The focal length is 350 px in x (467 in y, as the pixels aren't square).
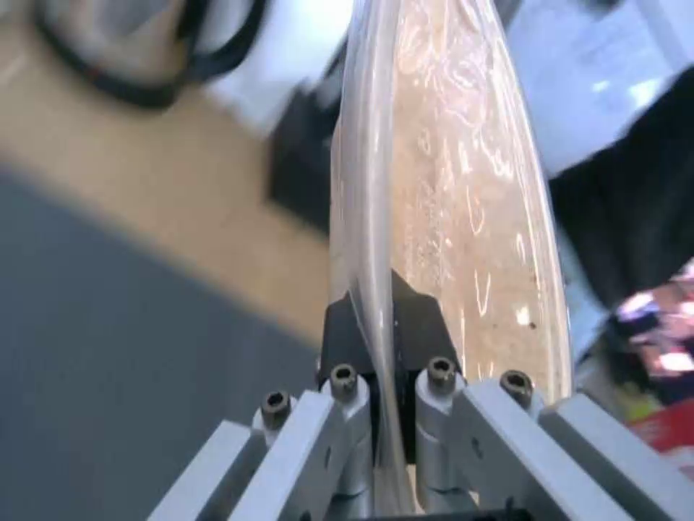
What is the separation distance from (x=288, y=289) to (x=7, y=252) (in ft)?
0.818

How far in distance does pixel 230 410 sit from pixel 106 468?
9.6 centimetres

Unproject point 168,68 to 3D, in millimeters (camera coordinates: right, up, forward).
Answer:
(-199, 164, 388)

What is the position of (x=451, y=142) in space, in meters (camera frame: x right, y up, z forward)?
(0.054, 0.047, 0.182)

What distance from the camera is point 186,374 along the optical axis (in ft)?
0.983

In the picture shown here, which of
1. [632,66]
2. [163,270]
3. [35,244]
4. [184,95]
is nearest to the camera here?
[35,244]

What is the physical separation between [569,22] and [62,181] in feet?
8.766

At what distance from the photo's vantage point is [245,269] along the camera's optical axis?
0.395 metres

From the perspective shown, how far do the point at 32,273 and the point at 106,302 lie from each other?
0.050m

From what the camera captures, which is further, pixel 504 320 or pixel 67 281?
pixel 67 281

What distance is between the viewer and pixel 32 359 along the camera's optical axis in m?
0.235

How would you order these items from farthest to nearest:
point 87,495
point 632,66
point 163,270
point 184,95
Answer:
1. point 632,66
2. point 184,95
3. point 163,270
4. point 87,495

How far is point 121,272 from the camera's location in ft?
0.990

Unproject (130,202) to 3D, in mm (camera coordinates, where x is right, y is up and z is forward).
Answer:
(-210, 45, 339)

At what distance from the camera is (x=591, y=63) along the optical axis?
225.2 cm

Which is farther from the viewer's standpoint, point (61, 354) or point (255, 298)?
point (255, 298)

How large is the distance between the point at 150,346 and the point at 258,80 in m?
0.339

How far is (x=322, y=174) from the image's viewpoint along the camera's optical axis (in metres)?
0.459

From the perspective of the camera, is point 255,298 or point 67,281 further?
point 255,298

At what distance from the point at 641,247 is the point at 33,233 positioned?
117.2 cm

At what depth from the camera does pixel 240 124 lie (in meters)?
0.514

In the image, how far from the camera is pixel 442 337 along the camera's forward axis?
112mm

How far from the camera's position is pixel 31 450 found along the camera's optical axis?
0.706 feet
